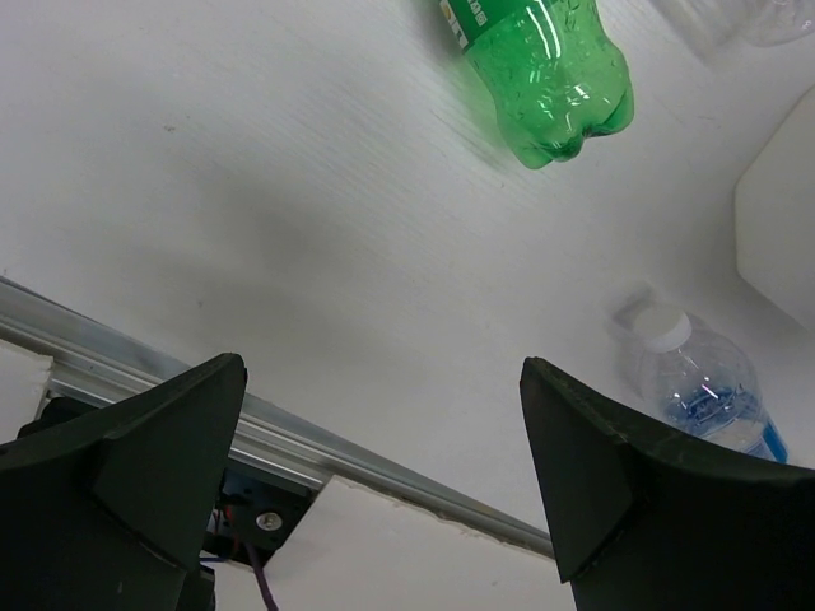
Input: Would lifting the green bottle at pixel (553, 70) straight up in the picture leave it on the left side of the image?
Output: no
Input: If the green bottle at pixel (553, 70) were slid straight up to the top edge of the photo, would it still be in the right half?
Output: yes
